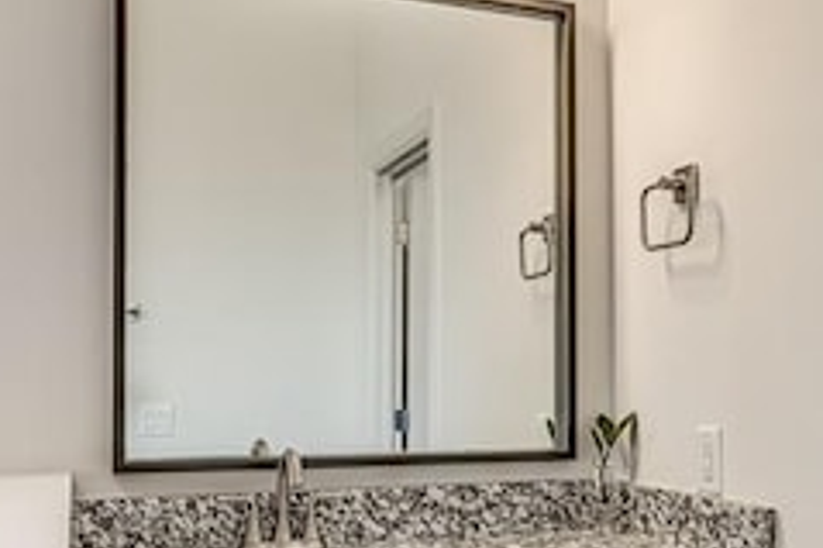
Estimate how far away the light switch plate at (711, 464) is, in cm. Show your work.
Edges: (710, 424), (709, 496)
Physical size ≈ 13.0 cm
Apparent size = √((710 − 709)² + (496 − 424)²) = 72 px
Focal length ≈ 1080 px
Distance = focal length × physical size / apparent size = 1080 × 13.0 / 72 = 195.0 cm
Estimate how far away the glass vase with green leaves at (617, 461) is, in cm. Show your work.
Edges: (612, 413), (612, 500)
Physical size ≈ 17.9 cm
Apparent size = 500 − 413 = 87 px
Distance = focal length × physical size / apparent size = 1080 × 17.9 / 87 = 222.2 cm
